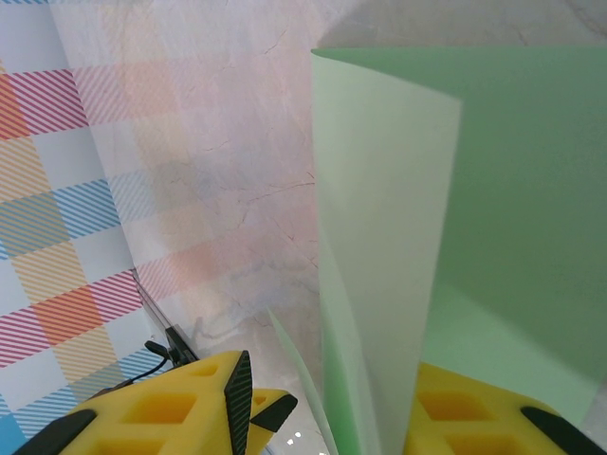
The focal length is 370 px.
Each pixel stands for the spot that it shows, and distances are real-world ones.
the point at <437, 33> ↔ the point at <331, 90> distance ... 36mm
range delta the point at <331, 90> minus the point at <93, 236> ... -520mm
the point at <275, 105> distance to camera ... 150mm
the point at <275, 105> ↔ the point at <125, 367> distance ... 737mm
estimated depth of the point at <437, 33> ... 87mm
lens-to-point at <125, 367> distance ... 725mm
